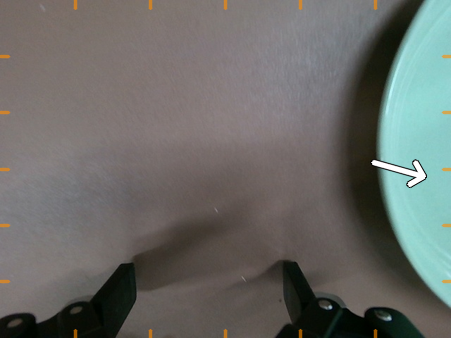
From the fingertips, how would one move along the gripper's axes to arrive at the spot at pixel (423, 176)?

right 10.8 cm, up 6.0 cm, back 2.3 cm

